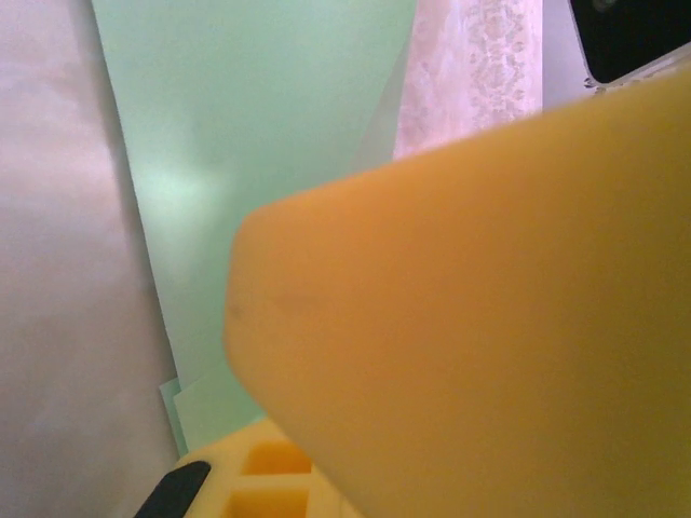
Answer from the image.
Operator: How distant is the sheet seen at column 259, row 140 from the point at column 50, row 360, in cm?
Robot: Roughly 6.2 cm.
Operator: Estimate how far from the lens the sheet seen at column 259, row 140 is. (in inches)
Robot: Roughly 4.0 in.
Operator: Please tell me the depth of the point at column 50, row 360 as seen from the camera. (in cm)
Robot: Roughly 6.7 cm.
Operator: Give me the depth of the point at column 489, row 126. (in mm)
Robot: Roughly 286 mm.
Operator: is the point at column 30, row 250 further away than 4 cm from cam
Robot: Yep.
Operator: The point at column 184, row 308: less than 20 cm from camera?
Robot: Yep.
